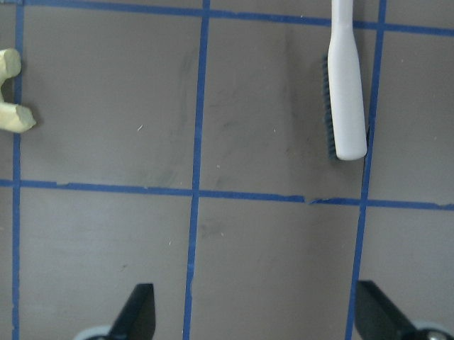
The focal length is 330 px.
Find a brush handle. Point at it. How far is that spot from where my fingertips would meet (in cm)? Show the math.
Where the fingertips would meet: at (253, 289), depth: about 16.0 cm
Brush handle: at (344, 76), depth: about 38.9 cm
Ahead = object depth - fingertip depth = 38.9 - 16.0 = 22.9 cm
Right of the fingertips: about 12.5 cm
Down from the fingertips: about -17.0 cm
Straight-line distance = sqrt(ahead^2 + right^2 + down^2) = sqrt(22.9^2 + 12.5^2 + (-17.0)^2) = 31.1 cm
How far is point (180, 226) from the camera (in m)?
0.463
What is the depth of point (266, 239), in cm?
46.7
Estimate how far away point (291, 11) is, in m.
0.436
